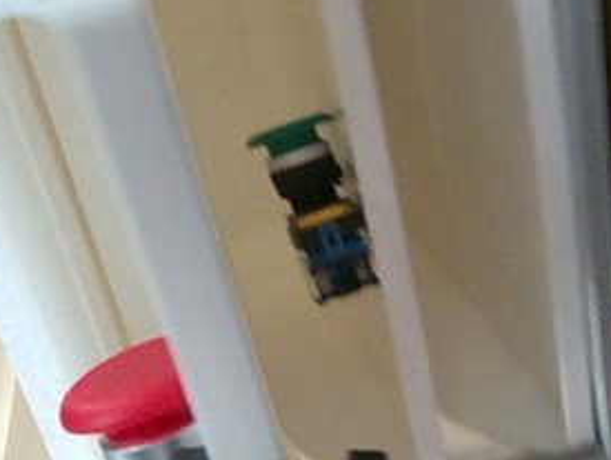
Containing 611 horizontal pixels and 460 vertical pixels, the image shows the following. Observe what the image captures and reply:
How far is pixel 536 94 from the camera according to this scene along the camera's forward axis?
30.5 cm

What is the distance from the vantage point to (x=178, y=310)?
15.0 centimetres

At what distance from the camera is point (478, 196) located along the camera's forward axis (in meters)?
0.416

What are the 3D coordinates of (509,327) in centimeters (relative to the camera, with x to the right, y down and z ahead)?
(10.2, 4.9, 42.9)

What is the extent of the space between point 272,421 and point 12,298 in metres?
0.160

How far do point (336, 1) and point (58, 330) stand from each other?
14.6 centimetres

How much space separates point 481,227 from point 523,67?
12.5 centimetres

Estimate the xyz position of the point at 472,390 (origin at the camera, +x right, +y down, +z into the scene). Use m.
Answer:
(0.082, 0.078, 0.422)

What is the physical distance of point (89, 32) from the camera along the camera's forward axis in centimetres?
13.7

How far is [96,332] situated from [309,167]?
0.111m

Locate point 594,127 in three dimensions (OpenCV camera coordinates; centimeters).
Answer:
(10.4, -3.7, 30.6)

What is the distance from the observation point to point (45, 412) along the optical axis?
1.008 ft

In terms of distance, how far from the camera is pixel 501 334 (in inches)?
17.42

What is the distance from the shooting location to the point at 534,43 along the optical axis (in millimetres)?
297

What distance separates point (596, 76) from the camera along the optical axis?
0.977 ft

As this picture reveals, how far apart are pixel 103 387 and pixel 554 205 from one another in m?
0.200

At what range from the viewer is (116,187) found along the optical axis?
0.475 feet
